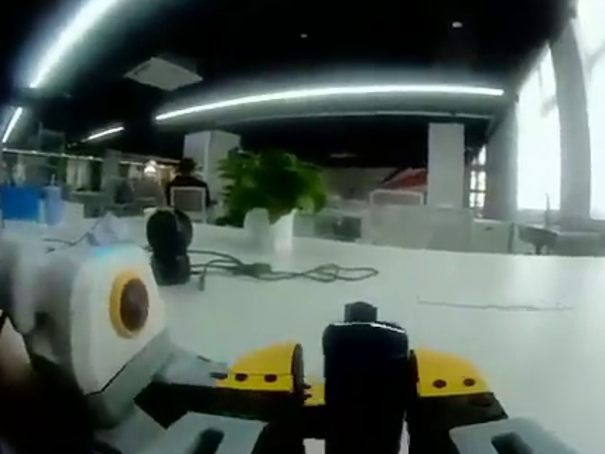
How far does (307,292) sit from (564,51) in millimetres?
2544

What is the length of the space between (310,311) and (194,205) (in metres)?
3.026

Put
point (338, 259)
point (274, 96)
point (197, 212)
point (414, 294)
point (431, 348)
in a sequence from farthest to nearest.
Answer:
point (274, 96) → point (197, 212) → point (338, 259) → point (414, 294) → point (431, 348)

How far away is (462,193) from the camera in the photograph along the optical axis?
14.264 feet

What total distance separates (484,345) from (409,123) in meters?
4.837

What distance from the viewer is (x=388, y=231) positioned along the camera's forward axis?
1602 millimetres

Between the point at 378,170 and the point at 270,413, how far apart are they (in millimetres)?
4923

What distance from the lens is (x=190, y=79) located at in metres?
3.582

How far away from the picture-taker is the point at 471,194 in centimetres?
435.6

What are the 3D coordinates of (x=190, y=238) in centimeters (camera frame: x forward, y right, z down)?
(57.1, -22.6, 2.5)

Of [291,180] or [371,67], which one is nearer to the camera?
[291,180]

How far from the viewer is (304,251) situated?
95.0 centimetres

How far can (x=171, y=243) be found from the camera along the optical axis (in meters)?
0.535

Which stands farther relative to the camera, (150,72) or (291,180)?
(150,72)

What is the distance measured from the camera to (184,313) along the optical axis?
408 millimetres

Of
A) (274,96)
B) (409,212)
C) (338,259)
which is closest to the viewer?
(338,259)

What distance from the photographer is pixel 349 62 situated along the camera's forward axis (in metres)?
3.225

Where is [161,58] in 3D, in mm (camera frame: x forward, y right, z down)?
(2944, -1827, -1943)

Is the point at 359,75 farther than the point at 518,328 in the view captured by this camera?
Yes

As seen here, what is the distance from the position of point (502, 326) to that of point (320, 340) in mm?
262

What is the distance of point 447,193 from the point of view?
14.522 feet

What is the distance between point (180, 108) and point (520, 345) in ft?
16.993

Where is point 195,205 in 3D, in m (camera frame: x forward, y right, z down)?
(3.190, -1.197, -0.216)
